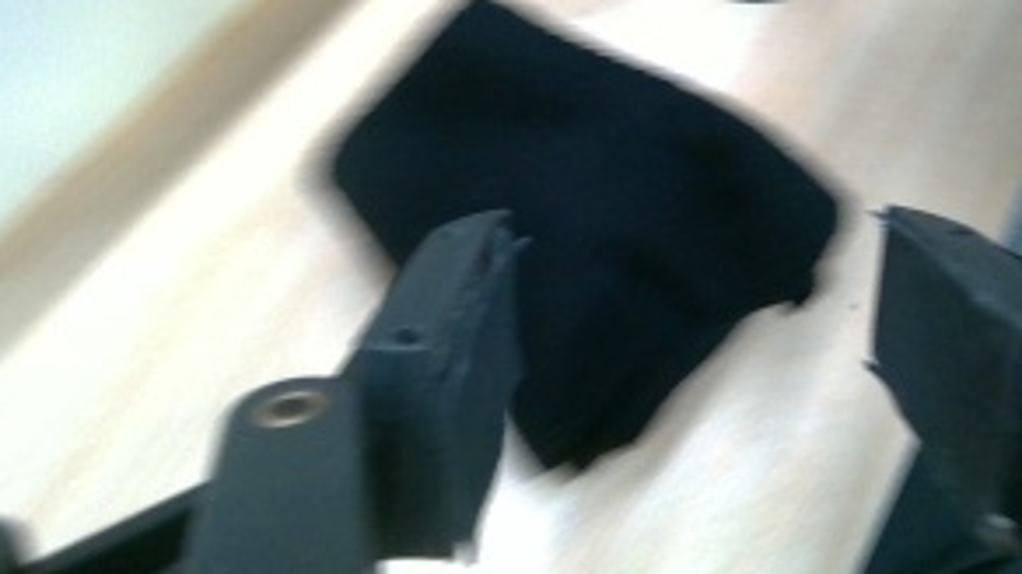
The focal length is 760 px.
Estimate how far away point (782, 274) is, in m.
0.192
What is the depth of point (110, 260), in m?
0.190
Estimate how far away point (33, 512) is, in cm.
16.7
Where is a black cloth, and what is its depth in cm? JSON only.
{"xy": [673, 215], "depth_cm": 19.2}
